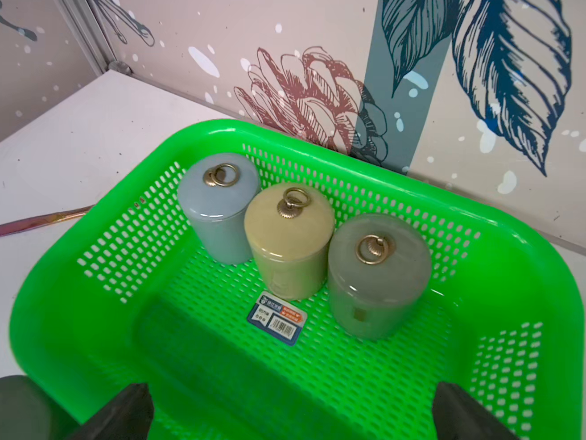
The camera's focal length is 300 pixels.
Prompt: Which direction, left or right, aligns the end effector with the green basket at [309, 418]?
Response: Easy: right.

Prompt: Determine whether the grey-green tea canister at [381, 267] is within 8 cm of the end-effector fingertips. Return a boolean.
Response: false

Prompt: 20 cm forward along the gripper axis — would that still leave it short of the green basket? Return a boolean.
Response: false

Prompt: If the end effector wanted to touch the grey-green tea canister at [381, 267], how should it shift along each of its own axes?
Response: Shift 6.8 cm to the right, 3.9 cm down and 12.7 cm forward.

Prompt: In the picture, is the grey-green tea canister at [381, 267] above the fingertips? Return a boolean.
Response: True.

